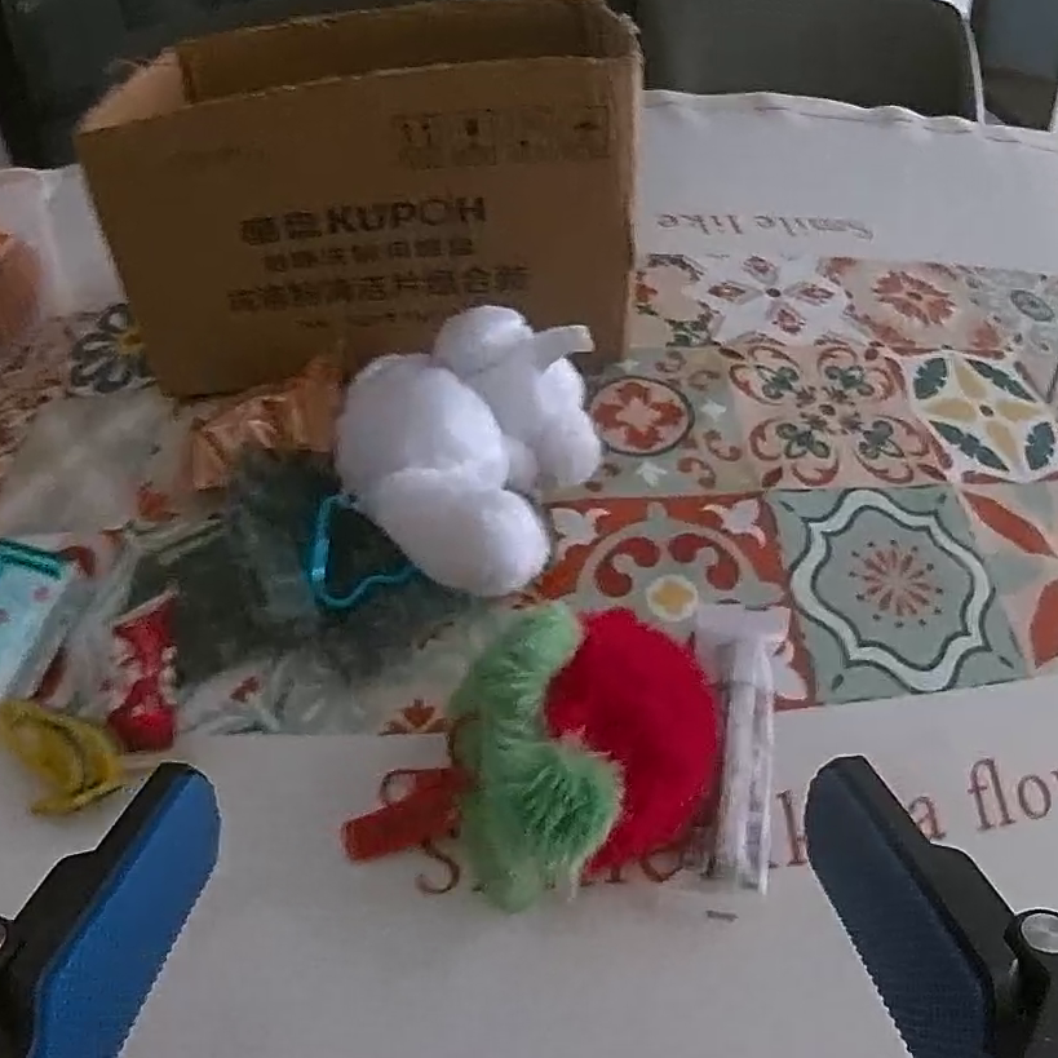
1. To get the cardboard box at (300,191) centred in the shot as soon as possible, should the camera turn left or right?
left
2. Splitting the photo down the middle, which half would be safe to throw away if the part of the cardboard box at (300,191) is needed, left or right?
right
